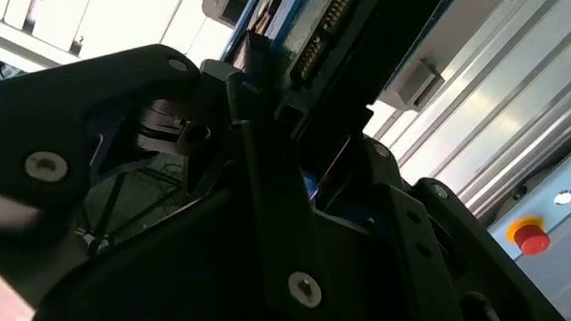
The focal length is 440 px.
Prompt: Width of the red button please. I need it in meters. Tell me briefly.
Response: About 0.026 m.

